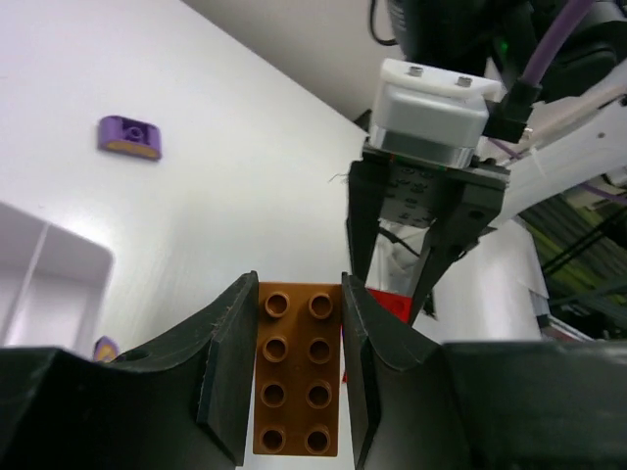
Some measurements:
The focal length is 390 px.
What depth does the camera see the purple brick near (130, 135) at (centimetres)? 39.8 cm.
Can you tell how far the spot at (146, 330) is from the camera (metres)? The depth is 0.348 m.
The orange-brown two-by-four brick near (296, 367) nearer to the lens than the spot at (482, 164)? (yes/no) yes
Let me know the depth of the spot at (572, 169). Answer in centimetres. Around 43.2 cm.
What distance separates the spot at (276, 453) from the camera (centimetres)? The spot at (276, 453) sits about 13.8 cm away.
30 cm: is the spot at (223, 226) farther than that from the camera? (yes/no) yes
